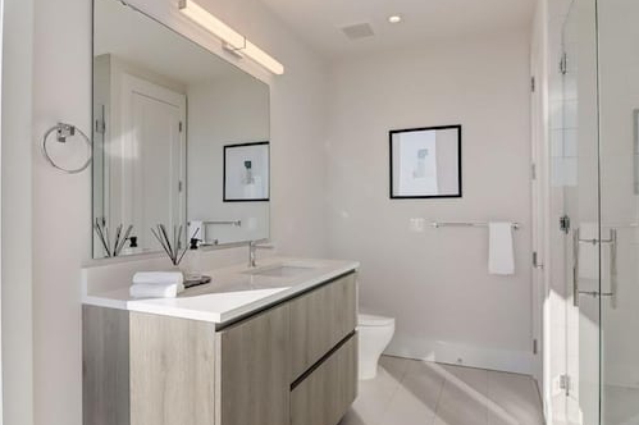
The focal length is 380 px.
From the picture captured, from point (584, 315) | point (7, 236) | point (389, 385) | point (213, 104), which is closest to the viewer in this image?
point (7, 236)

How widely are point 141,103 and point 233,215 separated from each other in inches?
29.6

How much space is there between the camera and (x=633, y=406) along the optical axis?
1.40 meters

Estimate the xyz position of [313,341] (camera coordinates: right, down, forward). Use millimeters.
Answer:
(-26, 572, 1661)

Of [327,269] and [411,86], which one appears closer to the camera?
[327,269]

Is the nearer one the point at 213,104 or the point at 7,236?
the point at 7,236

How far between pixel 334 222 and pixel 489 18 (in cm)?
191

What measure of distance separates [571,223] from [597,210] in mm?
270

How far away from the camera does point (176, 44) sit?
1.81 m

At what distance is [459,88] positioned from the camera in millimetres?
2945

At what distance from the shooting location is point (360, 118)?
10.7 ft

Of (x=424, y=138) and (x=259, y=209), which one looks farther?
(x=424, y=138)

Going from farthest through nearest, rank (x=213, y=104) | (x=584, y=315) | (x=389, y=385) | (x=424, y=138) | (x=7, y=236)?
(x=424, y=138)
(x=389, y=385)
(x=213, y=104)
(x=584, y=315)
(x=7, y=236)

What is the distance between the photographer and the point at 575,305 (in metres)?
1.75

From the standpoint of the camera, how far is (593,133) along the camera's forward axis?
161 centimetres

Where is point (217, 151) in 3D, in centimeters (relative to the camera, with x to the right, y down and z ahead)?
(-55, -32, 206)

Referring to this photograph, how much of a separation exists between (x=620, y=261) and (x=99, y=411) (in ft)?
6.55

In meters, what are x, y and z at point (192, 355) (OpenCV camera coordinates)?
(-0.39, 0.44, 1.16)

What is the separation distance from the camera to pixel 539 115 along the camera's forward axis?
2311 mm

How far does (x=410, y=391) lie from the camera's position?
245 cm

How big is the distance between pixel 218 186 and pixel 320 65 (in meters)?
1.74

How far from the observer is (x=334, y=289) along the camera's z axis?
6.20 ft

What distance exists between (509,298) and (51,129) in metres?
2.90
